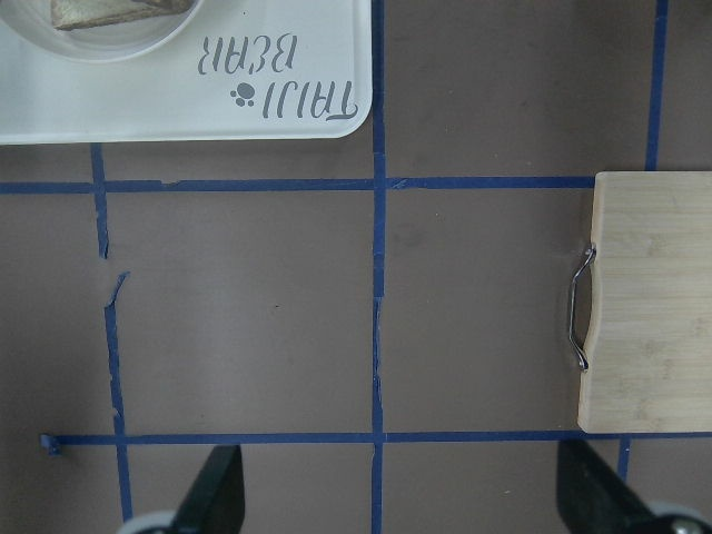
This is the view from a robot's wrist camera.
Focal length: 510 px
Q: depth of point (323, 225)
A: about 45.6 cm
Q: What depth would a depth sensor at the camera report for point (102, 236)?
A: about 45.2 cm
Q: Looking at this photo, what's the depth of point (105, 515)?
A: about 50.2 cm
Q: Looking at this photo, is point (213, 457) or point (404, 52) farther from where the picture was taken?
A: point (404, 52)
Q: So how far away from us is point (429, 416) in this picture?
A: about 48.7 cm
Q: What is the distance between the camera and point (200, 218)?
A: about 45.2 cm
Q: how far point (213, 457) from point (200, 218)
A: about 34.4 cm
